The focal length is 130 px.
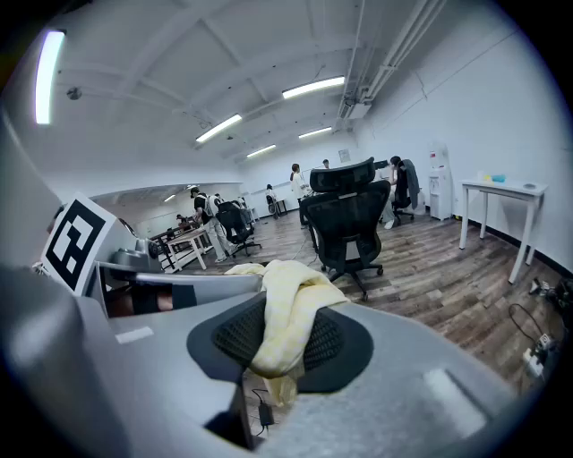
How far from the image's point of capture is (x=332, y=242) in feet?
3.040

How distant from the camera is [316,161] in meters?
5.409

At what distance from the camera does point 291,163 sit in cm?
556.6

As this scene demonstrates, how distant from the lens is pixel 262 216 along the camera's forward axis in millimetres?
6354

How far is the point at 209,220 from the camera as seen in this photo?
2.501 m

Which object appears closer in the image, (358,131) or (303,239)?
(303,239)

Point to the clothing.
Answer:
[288,309]

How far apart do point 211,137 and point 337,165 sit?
491.4 cm

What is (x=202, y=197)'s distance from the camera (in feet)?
8.010

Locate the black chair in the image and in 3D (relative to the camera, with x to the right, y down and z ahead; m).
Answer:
[351, 216], at (0.402, -0.056, 0.755)

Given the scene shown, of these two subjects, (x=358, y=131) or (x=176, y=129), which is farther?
(x=358, y=131)

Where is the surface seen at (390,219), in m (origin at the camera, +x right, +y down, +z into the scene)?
(1.915, -0.104, 2.048)

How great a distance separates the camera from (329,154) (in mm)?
5246

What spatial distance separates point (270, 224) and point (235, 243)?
90.56 inches

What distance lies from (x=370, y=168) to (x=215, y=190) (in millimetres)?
6026

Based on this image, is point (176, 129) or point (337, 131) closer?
point (176, 129)

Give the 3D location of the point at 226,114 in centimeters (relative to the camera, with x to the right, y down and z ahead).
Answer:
(-155.6, -297.1, 284.9)

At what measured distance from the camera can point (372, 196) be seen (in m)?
0.641

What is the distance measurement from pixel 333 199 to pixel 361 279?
0.969 meters
